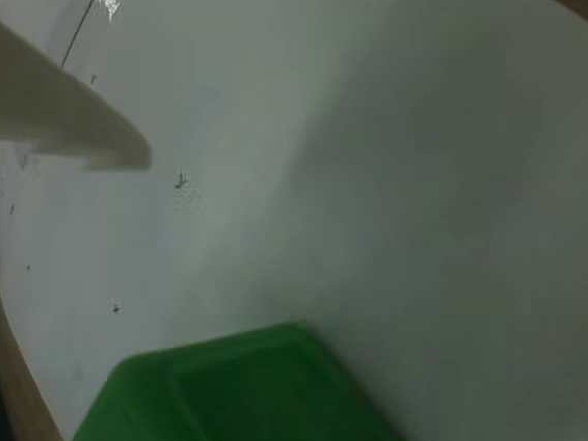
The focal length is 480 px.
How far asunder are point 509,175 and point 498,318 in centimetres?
4.3

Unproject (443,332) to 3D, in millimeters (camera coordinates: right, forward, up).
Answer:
(47, 142, -36)

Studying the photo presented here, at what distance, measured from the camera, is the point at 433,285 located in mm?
145

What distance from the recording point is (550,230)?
0.121 m

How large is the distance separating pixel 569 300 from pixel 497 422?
46mm

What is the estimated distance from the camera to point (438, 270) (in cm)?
14.4

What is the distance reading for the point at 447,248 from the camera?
142mm

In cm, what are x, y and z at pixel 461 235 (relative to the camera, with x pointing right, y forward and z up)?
(5.2, 13.9, -0.5)

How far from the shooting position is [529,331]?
12.4cm

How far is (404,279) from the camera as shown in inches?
5.95

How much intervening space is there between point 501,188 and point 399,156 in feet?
0.120

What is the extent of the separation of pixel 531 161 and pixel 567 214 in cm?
1.9

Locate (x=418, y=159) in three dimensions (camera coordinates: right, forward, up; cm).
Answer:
(4.0, 14.8, 2.0)

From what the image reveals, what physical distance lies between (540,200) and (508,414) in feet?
0.220

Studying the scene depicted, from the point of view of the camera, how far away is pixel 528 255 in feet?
0.411

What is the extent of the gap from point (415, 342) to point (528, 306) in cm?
4.1

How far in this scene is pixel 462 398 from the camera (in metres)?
0.137

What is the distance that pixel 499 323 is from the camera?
0.130 meters
